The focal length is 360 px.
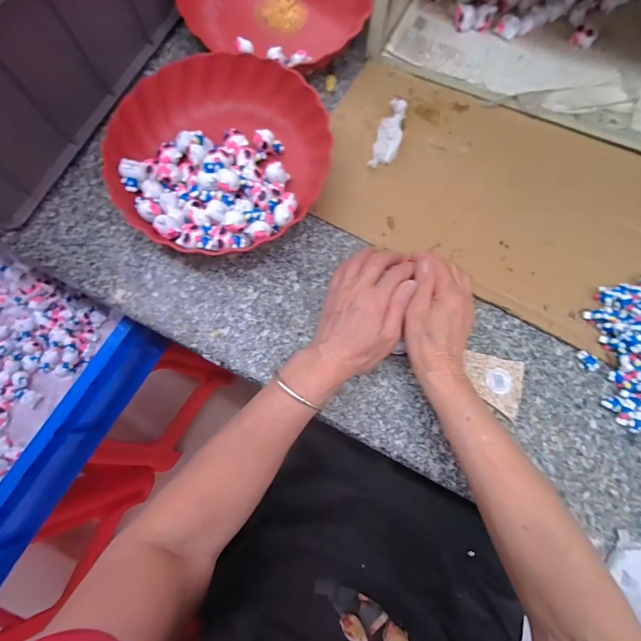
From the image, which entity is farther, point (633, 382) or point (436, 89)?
point (436, 89)

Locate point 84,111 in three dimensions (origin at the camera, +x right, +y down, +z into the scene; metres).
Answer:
(-0.279, -0.246, 0.449)

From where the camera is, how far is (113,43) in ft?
1.457

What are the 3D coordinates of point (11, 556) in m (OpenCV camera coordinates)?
(-0.462, 0.356, 0.537)

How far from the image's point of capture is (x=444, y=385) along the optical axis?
31.4cm

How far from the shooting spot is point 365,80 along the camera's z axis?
48.6 cm

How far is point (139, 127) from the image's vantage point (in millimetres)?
440

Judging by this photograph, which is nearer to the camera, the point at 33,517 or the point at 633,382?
the point at 633,382

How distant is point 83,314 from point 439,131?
1.957 feet

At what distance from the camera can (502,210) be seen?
0.440m

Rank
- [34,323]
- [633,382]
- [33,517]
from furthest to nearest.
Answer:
[34,323] → [33,517] → [633,382]

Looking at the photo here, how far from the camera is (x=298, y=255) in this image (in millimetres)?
423

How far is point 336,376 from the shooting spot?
33.7 cm

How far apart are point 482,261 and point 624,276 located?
0.536 ft

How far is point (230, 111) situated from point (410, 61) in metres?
0.237

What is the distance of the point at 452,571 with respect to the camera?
39.4cm

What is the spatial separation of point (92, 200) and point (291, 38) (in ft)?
1.078

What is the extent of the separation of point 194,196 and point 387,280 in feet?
0.757

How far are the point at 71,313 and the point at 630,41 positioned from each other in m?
0.904

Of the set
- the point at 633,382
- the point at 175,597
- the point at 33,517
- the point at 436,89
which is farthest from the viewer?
the point at 33,517

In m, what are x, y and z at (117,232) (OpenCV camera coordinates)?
(-0.236, -0.101, 0.433)

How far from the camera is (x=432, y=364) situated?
0.326 meters

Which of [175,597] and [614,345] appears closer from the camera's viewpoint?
[175,597]
